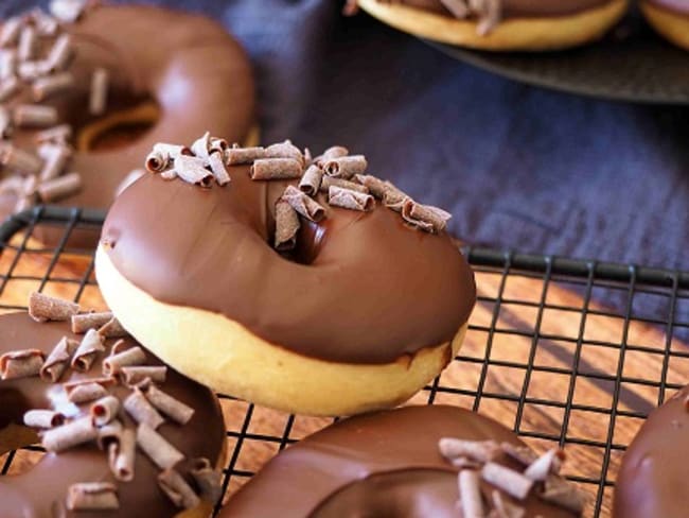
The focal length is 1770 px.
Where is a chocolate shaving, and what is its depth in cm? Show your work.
Pixel: (123, 455)
Edges: (120, 480), (127, 428)
Size in the image = sqrt((127 - 120)^2 + (480 - 428)^2) = 52 px
Real size: about 1.1 cm
Distance = focal length * real size / size in the image = 1770 * 1.1 / 52 = 37.4 cm
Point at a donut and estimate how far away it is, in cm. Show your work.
Pixel: (286, 277)
Edges: (102, 232), (464, 322)
Size in the image = sqrt((464 - 102)^2 + (322 - 232)^2) = 373 px
Real size: about 8.2 cm
Distance = focal length * real size / size in the image = 1770 * 8.2 / 373 = 38.9 cm
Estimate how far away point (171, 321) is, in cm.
38.3
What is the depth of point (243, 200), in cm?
40.2
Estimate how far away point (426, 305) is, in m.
0.392
